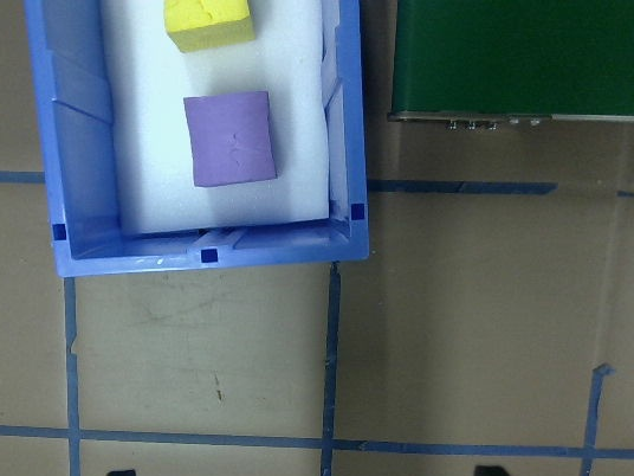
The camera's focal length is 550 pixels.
If the camera pans right, does the yellow block located at (208,20) leave the frame earlier or later than whatever is at the centre right now? Earlier
To move the yellow block located at (208,20) farther from the frame's centre, would a right or left pan of the camera help? Right
